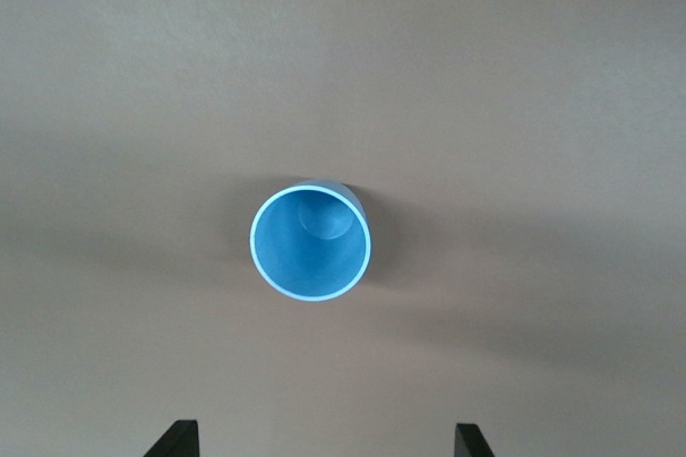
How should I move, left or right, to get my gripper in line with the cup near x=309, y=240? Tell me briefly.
Easy: left.
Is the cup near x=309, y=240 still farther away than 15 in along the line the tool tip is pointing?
No.
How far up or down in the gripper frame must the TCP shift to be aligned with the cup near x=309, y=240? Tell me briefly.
Offset is 2.5 in up.
